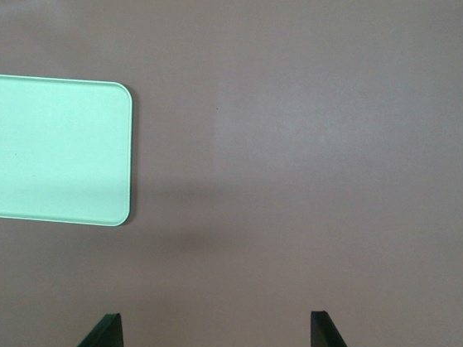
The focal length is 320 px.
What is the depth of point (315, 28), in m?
0.555
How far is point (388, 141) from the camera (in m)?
0.578
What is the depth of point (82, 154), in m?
0.599
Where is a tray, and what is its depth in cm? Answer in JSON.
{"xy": [50, 138], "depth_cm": 59.7}
